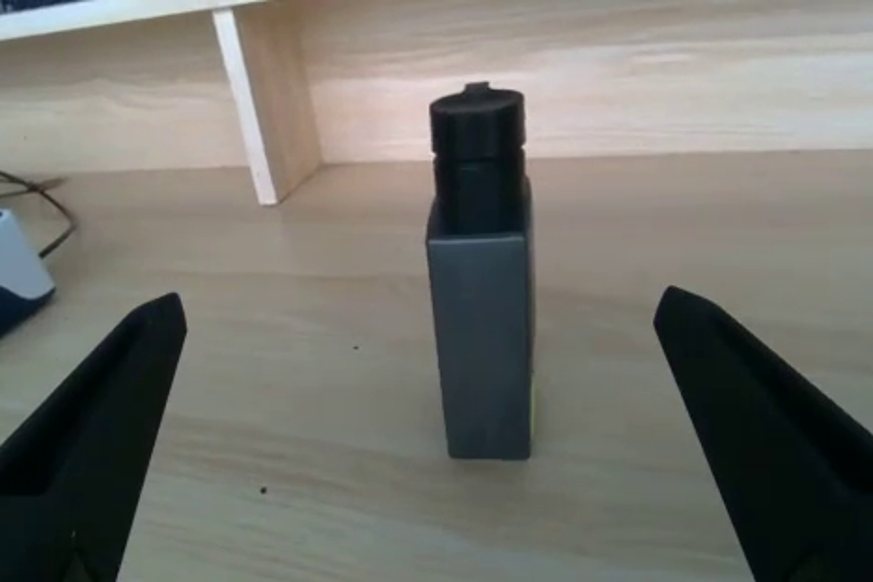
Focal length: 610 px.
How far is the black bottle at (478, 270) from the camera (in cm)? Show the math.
Physical span ≈ 3.3 cm
Edges: (429, 272), (533, 269)
Apparent span = √((533 - 429)² + (272 - 269)²) = 104 px
Depth = focal length × physical span / apparent span = 610 × 3.3 / 104 = 19.4 cm
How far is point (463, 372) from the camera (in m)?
0.222
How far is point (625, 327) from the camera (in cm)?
30.6
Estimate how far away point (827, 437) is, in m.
0.081
